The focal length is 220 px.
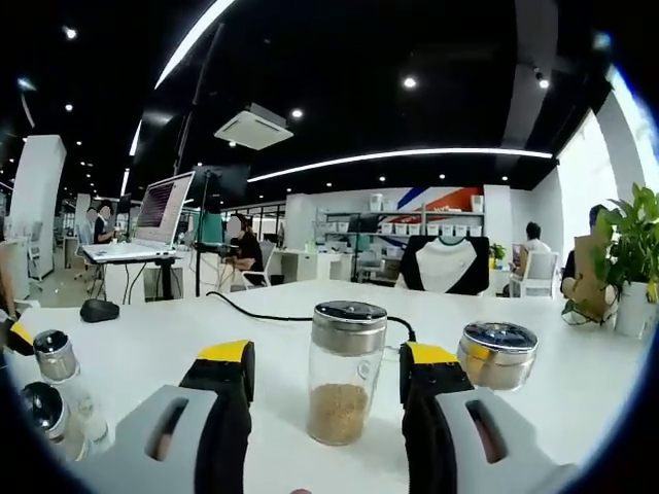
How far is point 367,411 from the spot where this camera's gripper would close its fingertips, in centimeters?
7.8

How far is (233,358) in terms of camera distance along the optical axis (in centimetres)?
7.7

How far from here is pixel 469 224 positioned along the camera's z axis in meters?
3.94

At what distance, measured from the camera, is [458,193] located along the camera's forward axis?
4.30m

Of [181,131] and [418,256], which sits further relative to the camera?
[418,256]

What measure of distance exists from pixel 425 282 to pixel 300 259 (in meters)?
2.71

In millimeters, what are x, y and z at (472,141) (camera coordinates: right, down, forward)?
(2581, -1882, 2909)

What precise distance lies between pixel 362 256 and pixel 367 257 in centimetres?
7.9

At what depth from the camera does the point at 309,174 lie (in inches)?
213.13

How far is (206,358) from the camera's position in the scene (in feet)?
0.24

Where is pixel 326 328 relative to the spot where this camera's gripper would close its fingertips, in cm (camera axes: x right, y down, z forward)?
(-1.2, -0.3, 0.5)

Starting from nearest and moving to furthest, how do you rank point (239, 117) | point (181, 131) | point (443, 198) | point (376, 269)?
point (181, 131), point (239, 117), point (376, 269), point (443, 198)

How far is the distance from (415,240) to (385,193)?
4.57m

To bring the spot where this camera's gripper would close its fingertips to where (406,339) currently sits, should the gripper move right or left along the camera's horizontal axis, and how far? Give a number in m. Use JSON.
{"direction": "right", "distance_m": 0.135}

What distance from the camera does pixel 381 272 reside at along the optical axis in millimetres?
4208

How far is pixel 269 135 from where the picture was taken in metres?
2.84

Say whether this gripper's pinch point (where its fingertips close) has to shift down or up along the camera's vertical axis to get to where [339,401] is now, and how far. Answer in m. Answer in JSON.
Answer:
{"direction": "down", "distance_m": 0.055}

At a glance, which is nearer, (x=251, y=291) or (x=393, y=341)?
(x=393, y=341)

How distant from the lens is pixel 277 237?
5674 millimetres

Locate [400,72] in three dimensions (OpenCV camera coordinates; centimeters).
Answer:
(86.2, -207.1, 185.4)

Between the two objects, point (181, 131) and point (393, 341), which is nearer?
point (393, 341)

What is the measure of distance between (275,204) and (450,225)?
438.0cm

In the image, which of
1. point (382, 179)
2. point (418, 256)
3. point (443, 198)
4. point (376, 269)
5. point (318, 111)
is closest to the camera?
point (418, 256)

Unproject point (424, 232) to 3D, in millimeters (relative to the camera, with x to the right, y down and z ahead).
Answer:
(2131, -325, 4428)

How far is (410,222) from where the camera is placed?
4.78 m

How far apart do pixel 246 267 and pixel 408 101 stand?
3.01 metres

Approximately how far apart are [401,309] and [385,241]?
15.292 ft
